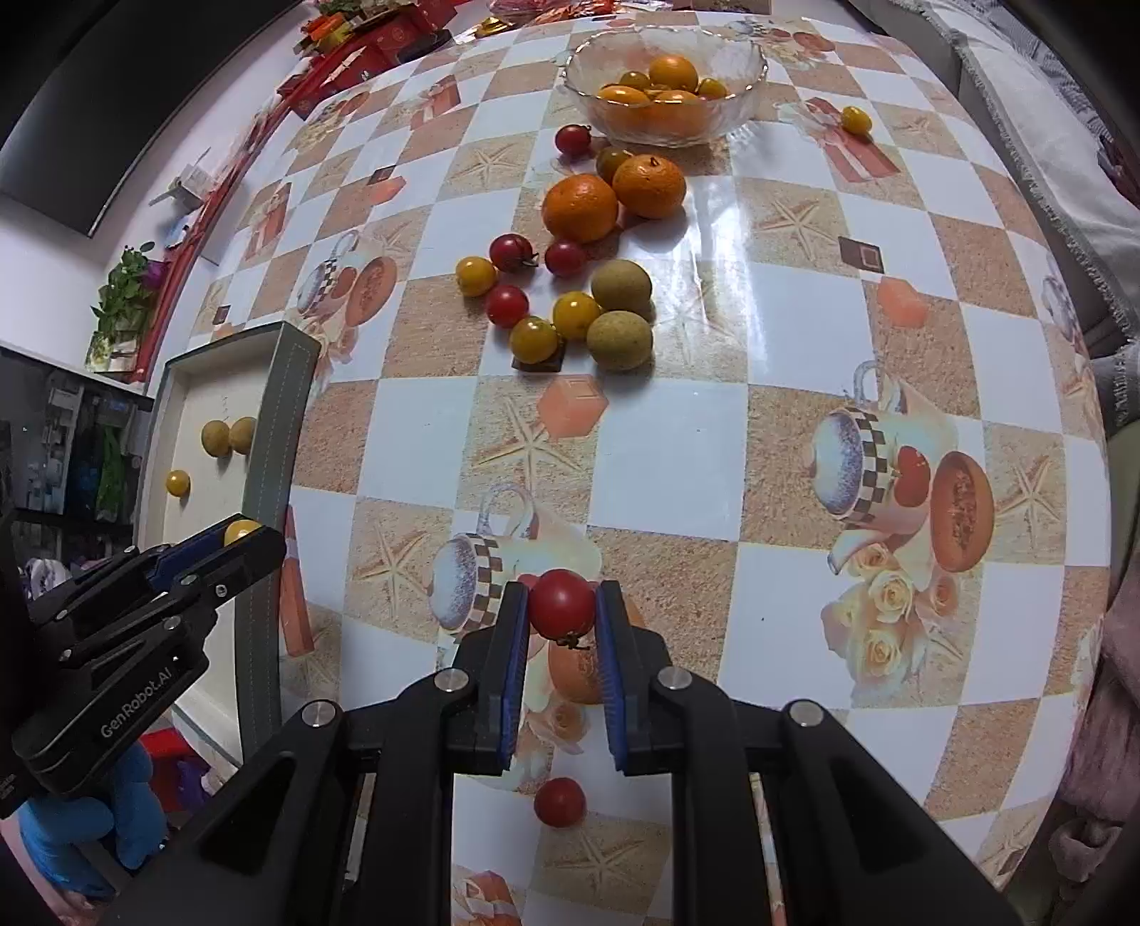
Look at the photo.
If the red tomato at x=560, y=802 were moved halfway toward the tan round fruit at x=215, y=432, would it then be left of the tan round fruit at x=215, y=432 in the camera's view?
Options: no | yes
no
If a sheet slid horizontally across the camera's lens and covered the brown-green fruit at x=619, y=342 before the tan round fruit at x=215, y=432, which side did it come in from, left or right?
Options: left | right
right
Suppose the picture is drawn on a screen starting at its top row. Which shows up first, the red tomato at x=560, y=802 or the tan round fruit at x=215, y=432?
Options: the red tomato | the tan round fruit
the tan round fruit
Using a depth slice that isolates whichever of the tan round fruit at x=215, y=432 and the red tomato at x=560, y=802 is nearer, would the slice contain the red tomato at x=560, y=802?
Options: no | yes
yes
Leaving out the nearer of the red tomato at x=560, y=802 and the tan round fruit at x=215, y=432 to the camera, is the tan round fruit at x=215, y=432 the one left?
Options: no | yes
yes
